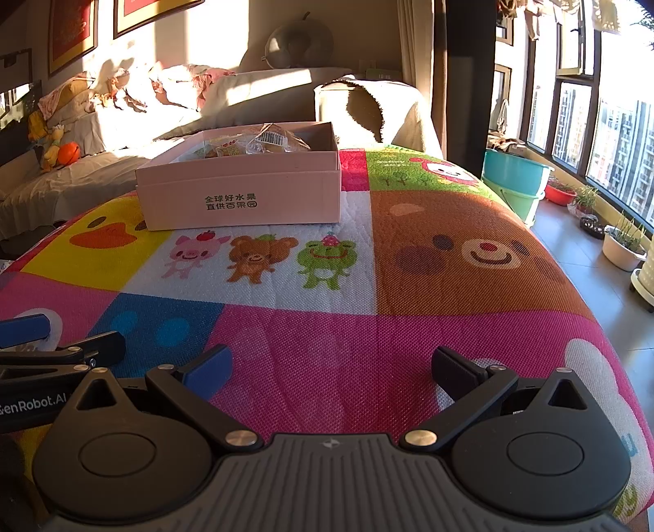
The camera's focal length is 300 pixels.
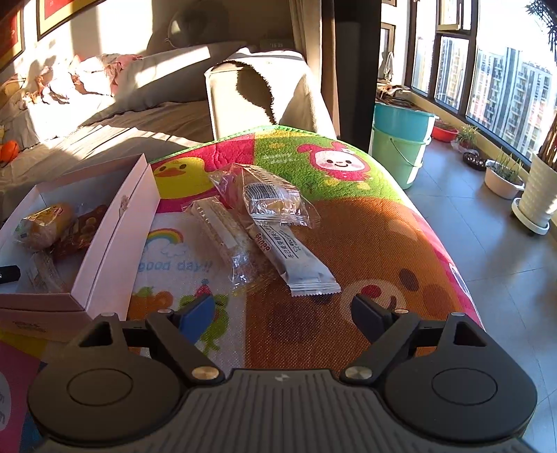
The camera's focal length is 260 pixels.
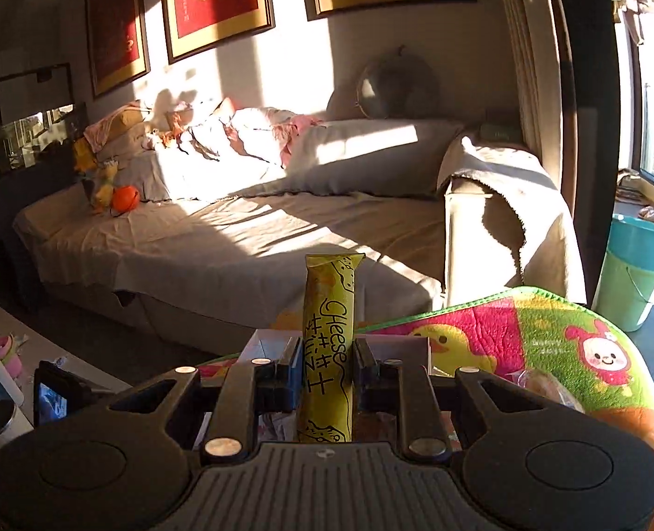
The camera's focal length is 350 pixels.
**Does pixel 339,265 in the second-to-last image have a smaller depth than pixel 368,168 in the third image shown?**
Yes

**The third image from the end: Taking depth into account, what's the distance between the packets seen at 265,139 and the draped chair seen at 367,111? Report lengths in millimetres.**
About 455 mm

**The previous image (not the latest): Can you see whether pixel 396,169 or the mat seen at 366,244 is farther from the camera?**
Pixel 396,169

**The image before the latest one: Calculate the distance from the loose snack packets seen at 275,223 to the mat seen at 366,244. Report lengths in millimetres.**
About 85 mm

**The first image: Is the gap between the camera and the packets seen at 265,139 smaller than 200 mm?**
No

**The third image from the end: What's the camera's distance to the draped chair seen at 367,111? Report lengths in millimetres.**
About 616 mm

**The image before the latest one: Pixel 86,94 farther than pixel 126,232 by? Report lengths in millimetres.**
About 737 mm

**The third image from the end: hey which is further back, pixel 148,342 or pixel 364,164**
Pixel 364,164

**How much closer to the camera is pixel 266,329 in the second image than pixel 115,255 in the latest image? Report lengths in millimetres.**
969 mm

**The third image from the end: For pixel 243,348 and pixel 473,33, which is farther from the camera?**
Pixel 473,33

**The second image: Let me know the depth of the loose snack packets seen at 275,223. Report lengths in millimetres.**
About 228 mm

